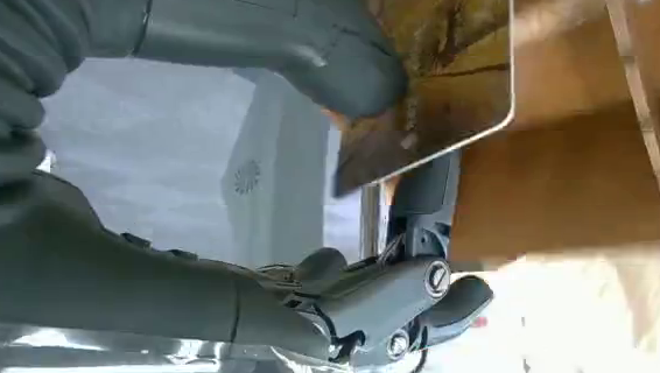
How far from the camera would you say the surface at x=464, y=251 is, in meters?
Somewhere near 0.229 m.
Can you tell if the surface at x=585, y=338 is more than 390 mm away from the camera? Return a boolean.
true
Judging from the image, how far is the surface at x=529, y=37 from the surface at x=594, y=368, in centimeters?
51.7 cm
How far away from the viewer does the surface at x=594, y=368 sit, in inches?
I'd say 22.1 in.
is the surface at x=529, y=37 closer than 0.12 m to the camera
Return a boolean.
false
